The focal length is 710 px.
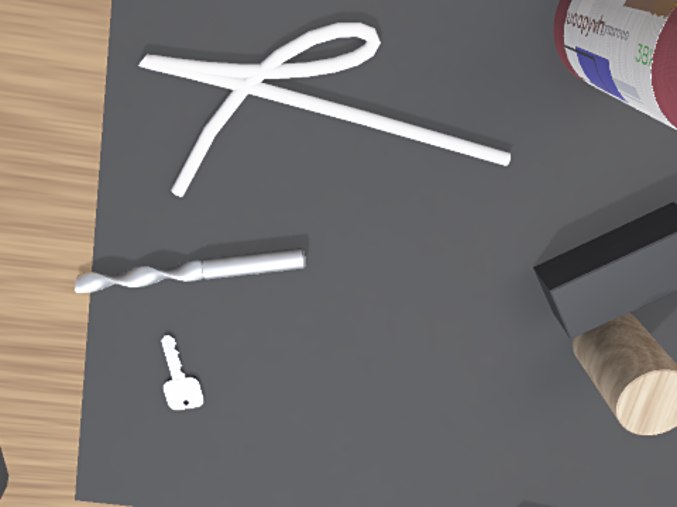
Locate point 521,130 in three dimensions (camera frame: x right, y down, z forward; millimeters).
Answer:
(94, -64, 368)

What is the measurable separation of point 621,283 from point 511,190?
0.075 metres

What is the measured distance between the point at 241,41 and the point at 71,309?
176 mm

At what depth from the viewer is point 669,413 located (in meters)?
0.369

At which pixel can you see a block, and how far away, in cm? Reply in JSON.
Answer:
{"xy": [625, 269], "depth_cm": 37.1}

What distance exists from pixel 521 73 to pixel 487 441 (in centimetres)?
23.1

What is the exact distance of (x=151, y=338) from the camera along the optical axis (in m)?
0.406

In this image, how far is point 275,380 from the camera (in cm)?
42.3

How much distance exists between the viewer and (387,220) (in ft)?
1.260

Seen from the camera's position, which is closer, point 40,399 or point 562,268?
point 562,268

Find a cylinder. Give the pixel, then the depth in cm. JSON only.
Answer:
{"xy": [635, 376], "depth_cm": 36.0}

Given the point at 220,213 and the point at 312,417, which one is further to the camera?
the point at 312,417

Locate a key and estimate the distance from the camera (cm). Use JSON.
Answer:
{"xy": [179, 380], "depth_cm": 41.5}

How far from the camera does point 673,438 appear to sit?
46.0 centimetres

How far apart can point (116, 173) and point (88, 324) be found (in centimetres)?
9.2

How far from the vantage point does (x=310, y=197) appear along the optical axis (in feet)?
1.234

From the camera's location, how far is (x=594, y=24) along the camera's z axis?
300mm

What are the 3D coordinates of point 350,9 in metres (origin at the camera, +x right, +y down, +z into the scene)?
(0.006, -0.116, 0.338)

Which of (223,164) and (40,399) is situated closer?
(223,164)

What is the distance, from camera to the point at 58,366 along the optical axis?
1.347ft
